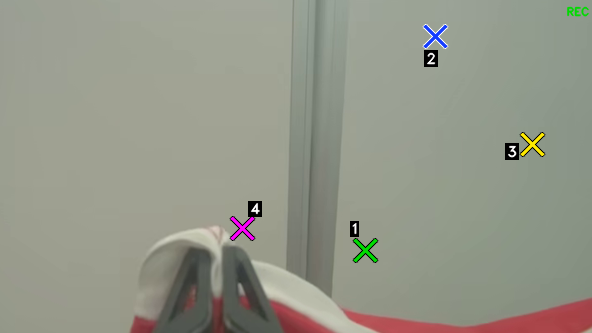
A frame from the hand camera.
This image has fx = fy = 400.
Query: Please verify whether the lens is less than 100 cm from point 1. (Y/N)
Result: Y
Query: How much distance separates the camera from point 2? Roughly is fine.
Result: roughly 52 cm
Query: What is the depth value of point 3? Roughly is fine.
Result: roughly 59 cm
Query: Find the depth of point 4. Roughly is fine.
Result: roughly 45 cm
